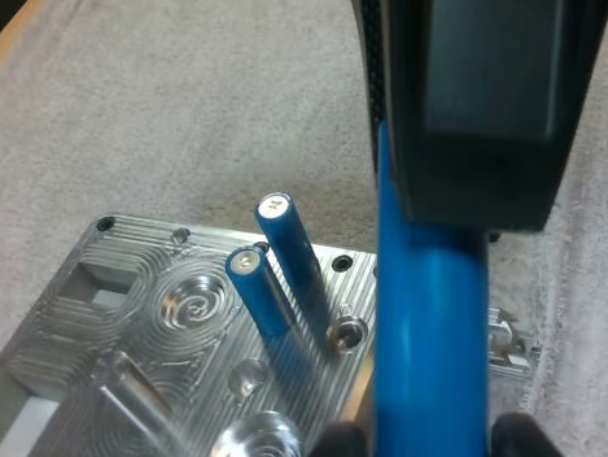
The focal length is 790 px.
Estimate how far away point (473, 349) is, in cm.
10.1
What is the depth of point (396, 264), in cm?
10.4
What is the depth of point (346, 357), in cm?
35.1
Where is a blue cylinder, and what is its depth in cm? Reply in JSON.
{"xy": [249, 270], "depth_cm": 33.1}
